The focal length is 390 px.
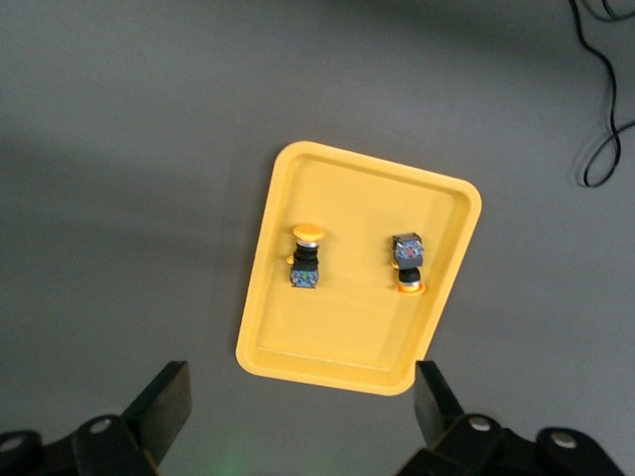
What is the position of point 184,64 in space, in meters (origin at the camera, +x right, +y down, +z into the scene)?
(-0.156, -0.200, 0.436)

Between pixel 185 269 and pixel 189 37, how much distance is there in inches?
11.18

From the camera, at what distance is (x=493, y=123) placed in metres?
0.478

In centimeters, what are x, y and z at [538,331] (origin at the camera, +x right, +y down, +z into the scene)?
(33.3, 14.1, 58.3)

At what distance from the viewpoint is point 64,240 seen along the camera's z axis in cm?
49.4

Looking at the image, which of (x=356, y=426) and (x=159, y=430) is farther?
(x=356, y=426)

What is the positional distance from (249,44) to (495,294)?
0.468m

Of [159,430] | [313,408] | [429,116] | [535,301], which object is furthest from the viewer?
[313,408]

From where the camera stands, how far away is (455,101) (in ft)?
1.531

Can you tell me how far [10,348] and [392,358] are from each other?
55.1 cm

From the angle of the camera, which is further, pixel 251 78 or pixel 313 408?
pixel 313 408

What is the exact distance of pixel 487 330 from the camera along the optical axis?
0.577 m

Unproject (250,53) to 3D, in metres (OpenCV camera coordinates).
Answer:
(-0.080, -0.213, 0.436)

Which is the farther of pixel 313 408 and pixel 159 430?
pixel 313 408

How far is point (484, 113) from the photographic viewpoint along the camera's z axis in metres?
0.473

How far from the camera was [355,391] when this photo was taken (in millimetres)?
599

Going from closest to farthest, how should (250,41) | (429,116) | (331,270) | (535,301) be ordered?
1. (250,41)
2. (429,116)
3. (331,270)
4. (535,301)

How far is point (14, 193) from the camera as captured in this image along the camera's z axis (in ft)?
1.546

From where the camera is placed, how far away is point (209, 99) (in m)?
0.450

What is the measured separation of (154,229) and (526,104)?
49.7cm

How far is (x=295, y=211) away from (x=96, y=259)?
271 millimetres

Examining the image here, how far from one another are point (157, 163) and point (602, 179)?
581mm

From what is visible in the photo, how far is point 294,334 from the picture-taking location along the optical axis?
55.8 cm
